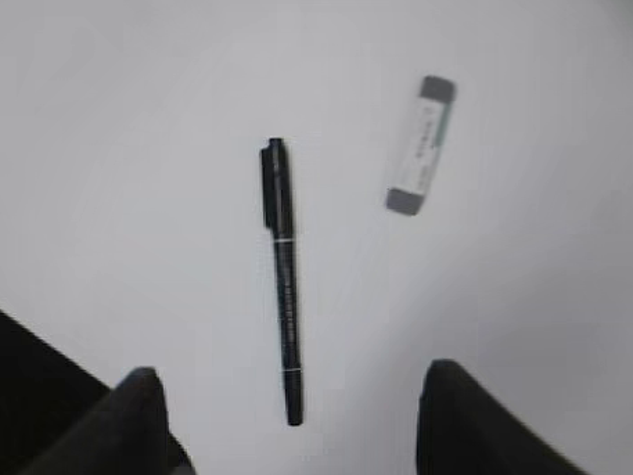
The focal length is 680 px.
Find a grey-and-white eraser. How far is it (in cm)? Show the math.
Pixel: (406, 195)
Endpoints: (401, 213), (443, 80)
Size in pixels = √((443 - 401)² + (213 - 80)²) = 139 px
Physical size ≈ 6.3 cm
Depth = focal length · physical size / size in pixels = 680 · 6.3 / 139 = 30.8 cm
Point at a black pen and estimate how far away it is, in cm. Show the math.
Pixel: (274, 158)
Endpoints: (272, 139), (296, 424)
Size in pixels = √((296 - 272)² + (424 - 139)²) = 286 px
Physical size ≈ 13.4 cm
Depth = focal length · physical size / size in pixels = 680 · 13.4 / 286 = 31.9 cm
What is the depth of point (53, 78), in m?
0.327
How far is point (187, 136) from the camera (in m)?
0.324
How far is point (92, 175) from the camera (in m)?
0.327
